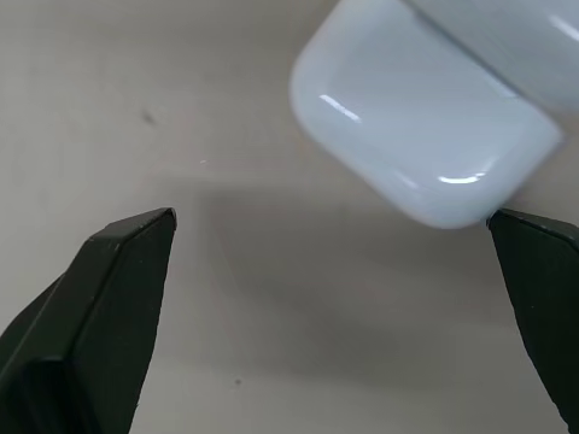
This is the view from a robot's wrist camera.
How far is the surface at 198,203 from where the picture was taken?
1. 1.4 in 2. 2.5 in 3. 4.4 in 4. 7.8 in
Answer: 3.
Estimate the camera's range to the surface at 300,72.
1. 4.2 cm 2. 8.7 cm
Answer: 2.
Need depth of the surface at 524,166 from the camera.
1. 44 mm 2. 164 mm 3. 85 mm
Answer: 3.
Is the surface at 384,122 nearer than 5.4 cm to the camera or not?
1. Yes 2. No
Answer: 2.
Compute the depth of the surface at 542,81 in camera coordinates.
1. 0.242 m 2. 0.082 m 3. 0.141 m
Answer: 2.
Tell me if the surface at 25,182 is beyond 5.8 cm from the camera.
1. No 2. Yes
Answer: 2.
